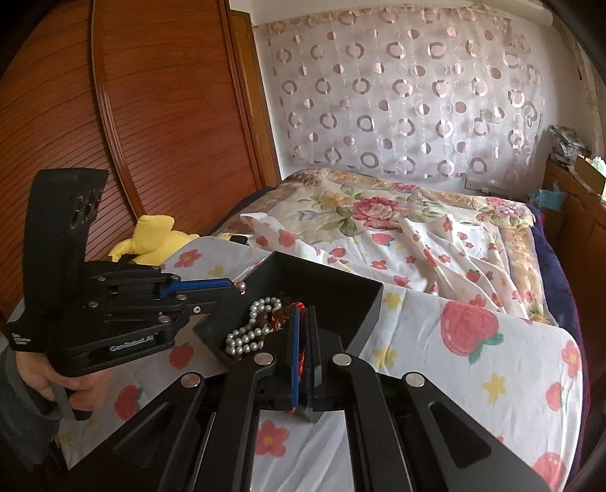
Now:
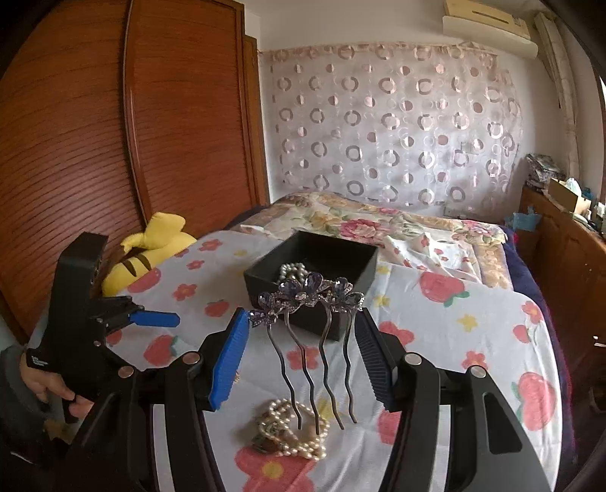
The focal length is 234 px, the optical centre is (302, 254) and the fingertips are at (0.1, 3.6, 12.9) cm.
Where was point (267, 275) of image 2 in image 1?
[233, 320]
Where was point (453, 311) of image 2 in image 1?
[479, 370]
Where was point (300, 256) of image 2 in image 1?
[279, 285]
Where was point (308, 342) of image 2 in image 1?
[278, 421]
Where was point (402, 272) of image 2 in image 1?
[419, 302]
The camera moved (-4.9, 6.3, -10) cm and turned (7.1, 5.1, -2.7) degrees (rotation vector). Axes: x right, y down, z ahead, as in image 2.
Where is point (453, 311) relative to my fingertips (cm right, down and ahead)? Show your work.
In image 1: (479, 370)
Lens distortion: too large to triangulate
Depth by eye ≈ 25.3 cm
Right of the camera ≈ 19.9 cm
Down from the camera ≈ 7.4 cm
Offset = (right, down, depth) - fingertips = (19.9, 7.4, 25.3) - (0.1, 3.6, 12.9) = (19.8, 3.8, 12.4) cm
Between the fingers? no
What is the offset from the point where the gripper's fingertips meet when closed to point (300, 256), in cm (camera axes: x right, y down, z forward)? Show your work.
In image 1: (279, 285)
Lens distortion: small
Without the rotation = (279, 285) rotated by (-7.1, -5.1, 2.7) degrees = (255, 314)
Parallax in y = 314 - 256 = 58 px
Pixels from centre = 314 - 254 = 60 px
Depth = (focal length · move down - pixels from centre · move ahead) / parallax = (234 · 6.3 - 60 · (-10)) / 58 = (1474.2 - (-600)) / 58 = 2074.2 / 58 = 35.8 cm
Right of the camera = (x - centre x) · depth / focal length = (300 - 302) · 35.8 / 234 = -0.3 cm
Down from the camera = (y - centre y) · depth / focal length = (256 - 254) · 35.8 / 234 = 0.3 cm
Offset = (right, down, depth) - fingertips = (-0.3, 0.3, 35.8) - (0.1, 3.6, 12.9) = (-0.4, -3.3, 22.9) cm
Between the fingers? no
